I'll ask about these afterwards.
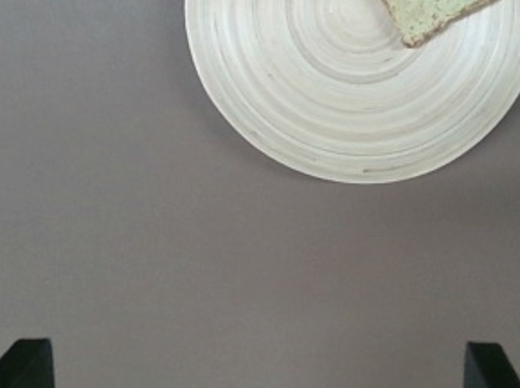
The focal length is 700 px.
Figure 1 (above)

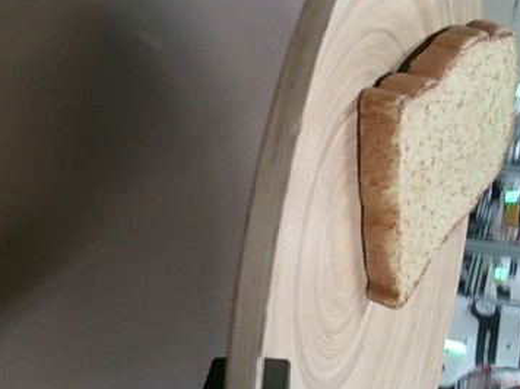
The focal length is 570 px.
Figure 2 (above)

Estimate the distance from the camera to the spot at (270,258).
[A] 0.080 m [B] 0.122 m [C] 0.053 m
B

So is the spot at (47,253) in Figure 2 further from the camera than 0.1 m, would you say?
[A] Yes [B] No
A

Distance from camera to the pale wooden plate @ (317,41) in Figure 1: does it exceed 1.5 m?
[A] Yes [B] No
B

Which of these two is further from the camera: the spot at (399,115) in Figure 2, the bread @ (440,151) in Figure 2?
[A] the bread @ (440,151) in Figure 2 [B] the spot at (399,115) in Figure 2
A

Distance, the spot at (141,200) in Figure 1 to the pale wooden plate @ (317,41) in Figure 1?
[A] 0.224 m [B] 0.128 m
A

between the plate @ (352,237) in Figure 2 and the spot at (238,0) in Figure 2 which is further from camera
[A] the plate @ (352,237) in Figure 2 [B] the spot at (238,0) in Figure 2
B

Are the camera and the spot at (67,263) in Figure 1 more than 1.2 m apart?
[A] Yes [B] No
B

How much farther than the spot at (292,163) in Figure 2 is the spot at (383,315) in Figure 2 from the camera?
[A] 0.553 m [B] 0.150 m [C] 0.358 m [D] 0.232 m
B

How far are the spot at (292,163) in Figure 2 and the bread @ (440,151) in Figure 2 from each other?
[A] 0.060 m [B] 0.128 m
B

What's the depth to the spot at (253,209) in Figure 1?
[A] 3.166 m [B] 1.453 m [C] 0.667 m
C

